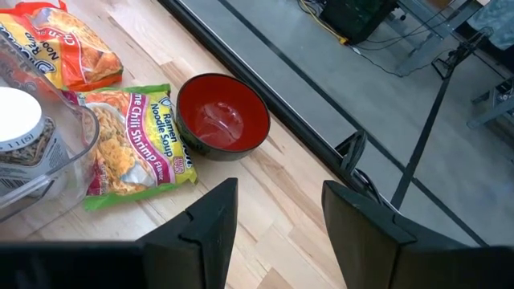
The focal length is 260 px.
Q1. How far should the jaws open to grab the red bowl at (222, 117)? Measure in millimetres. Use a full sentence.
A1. The true width of the red bowl at (222, 117) is 116 millimetres.

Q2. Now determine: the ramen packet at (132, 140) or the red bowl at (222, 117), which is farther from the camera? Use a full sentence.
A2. Out of the ramen packet at (132, 140) and the red bowl at (222, 117), the one further from the camera is the red bowl.

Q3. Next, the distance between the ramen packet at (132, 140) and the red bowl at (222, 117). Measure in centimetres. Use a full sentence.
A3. The real-world distance between the ramen packet at (132, 140) and the red bowl at (222, 117) is approximately 11 centimetres.

